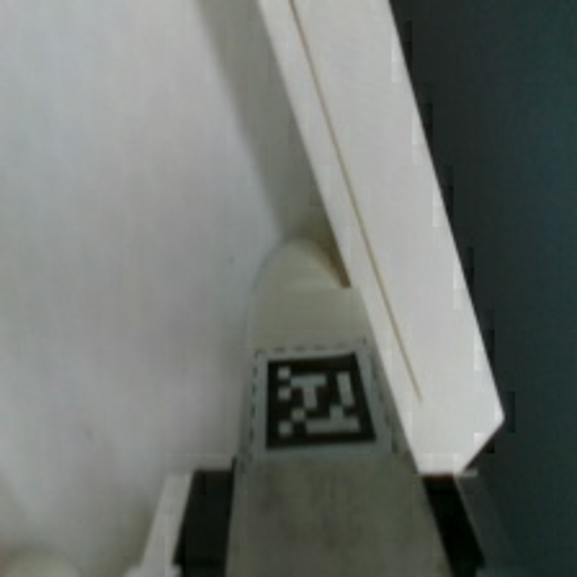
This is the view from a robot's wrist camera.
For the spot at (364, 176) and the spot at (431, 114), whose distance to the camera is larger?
The spot at (431, 114)
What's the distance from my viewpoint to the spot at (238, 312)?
141 mm
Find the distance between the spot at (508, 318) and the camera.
154 mm
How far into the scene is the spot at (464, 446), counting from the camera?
128 mm
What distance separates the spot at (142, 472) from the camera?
148 mm
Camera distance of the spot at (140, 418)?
145 mm
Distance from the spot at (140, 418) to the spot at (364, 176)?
92 mm
